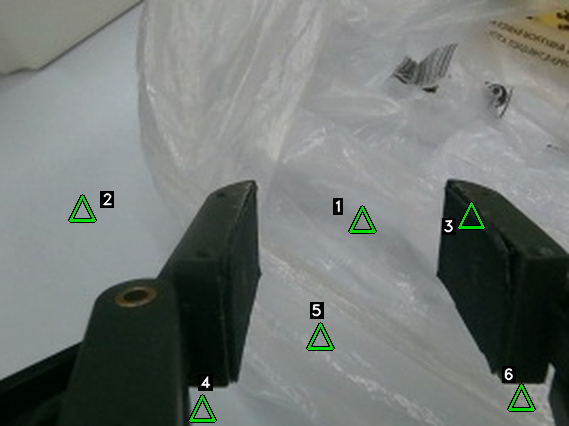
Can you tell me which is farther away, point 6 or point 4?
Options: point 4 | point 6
point 4
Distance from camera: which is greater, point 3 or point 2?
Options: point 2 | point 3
point 2
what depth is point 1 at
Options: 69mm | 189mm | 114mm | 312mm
189mm
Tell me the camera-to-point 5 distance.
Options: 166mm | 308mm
166mm
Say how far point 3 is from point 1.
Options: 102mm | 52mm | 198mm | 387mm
102mm
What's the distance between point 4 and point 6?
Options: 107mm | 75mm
107mm
